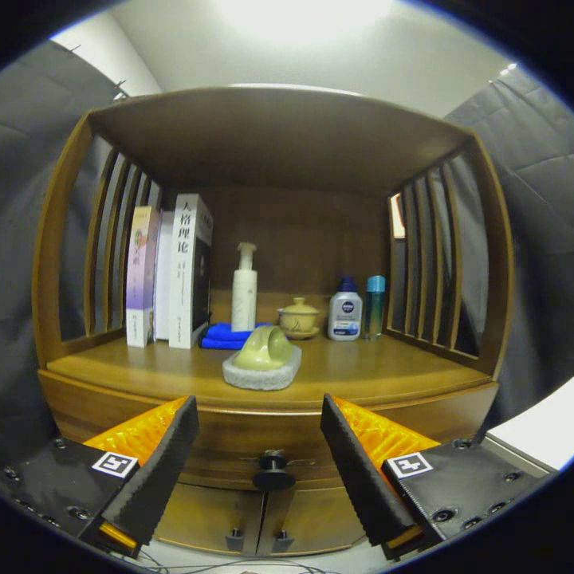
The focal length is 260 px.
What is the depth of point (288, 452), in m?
0.20
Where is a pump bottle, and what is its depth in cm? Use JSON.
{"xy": [245, 289], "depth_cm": 44.9}
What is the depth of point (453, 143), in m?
0.24
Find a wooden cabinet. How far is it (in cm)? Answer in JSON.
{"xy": [268, 239], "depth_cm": 55.1}
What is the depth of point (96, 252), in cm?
32.3
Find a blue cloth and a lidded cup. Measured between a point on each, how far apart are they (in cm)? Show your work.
Blue cloth: pixel (223, 335), depth ≈ 39.1 cm
Lidded cup: pixel (300, 316), depth ≈ 46.1 cm
Gap across the image ≈ 12.8 cm
Depth gap = 46.1 − 39.1 = 7.0 cm
Distance = √(gap across the image² + depth gap²) = √(12.8² + 7.0²) = 14.6 cm
